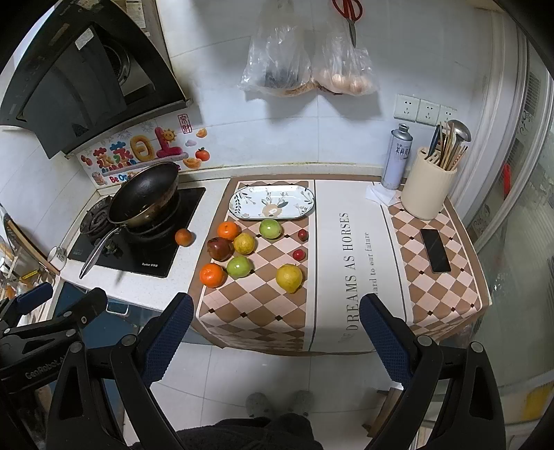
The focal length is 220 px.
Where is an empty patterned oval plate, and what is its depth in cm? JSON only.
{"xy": [271, 203], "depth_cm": 70.6}
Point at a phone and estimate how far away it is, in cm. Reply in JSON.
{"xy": [435, 250], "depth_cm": 50.8}
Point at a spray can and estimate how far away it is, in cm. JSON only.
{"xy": [396, 158], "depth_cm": 59.5}
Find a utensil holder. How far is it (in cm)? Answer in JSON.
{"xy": [429, 186], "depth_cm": 50.2}
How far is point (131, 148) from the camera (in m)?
0.746
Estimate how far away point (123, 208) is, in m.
0.667
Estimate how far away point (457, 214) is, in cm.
58.1
